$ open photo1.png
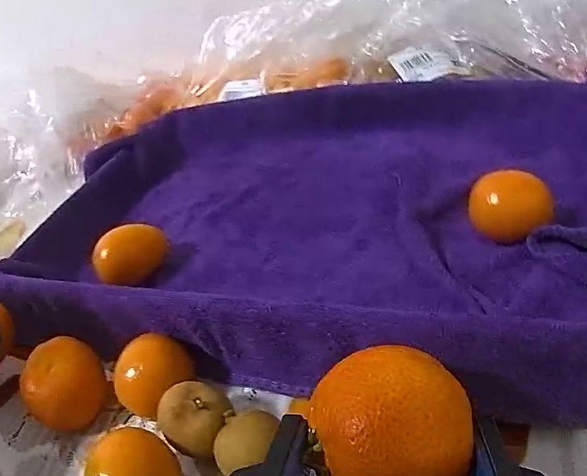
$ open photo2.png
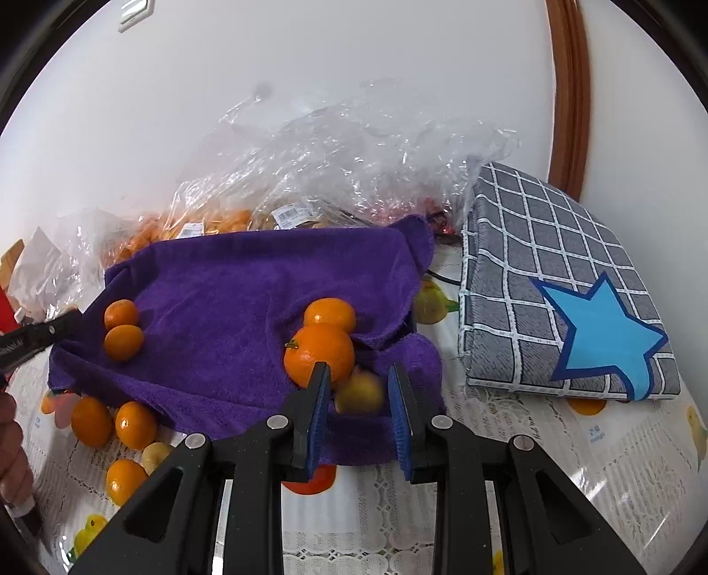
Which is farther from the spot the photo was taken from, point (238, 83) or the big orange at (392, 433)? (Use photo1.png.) point (238, 83)
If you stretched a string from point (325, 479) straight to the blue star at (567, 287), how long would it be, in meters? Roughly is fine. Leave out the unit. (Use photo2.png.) 0.25
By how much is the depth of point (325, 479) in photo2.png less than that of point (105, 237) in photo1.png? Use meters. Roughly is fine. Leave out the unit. 0.12
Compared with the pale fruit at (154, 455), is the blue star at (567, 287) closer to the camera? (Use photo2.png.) No.
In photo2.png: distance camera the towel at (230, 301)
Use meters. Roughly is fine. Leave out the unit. 0.24
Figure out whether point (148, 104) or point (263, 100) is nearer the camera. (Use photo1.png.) point (263, 100)
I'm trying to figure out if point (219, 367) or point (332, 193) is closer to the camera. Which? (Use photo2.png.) point (219, 367)
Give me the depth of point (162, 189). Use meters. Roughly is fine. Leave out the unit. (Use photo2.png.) 0.38
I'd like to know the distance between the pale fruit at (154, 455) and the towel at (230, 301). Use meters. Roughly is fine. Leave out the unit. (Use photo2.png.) 0.16
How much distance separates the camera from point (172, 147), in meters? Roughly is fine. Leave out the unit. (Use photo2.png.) 0.33
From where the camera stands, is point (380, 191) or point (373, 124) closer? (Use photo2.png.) point (373, 124)
